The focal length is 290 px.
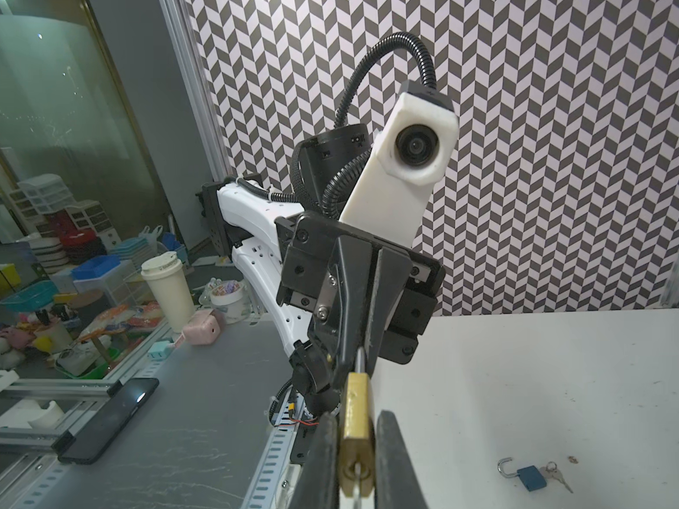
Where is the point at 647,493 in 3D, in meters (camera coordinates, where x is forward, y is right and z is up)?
(0.326, 0.386, -0.281)

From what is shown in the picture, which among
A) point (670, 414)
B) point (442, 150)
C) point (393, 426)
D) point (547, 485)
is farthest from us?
point (670, 414)

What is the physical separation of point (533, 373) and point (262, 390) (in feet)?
1.677

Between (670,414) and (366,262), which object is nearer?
(366,262)

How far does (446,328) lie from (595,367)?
268 mm

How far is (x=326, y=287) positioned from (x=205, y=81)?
0.649 metres

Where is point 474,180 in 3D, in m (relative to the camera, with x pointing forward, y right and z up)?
(0.624, 0.296, 0.150)

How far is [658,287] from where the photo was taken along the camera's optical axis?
2.092 ft

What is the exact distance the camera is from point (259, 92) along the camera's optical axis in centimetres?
62.7

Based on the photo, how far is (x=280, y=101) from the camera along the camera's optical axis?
627 millimetres

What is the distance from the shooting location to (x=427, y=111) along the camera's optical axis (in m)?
0.132

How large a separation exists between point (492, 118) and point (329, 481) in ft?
2.191

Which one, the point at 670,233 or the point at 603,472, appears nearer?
the point at 603,472

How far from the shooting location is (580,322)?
607 millimetres

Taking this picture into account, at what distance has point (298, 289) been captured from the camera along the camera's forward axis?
18.2 cm

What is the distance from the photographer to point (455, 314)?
0.756 metres

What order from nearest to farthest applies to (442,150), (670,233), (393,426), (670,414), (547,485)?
(393,426), (442,150), (547,485), (670,414), (670,233)

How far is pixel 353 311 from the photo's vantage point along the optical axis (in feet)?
0.412

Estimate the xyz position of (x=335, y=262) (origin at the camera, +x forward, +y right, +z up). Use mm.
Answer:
(154, -1, -5)

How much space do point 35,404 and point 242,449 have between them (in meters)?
0.508

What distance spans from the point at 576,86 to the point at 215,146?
72.7 cm

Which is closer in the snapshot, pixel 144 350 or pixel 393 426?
pixel 393 426

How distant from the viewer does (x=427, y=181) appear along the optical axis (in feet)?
0.479
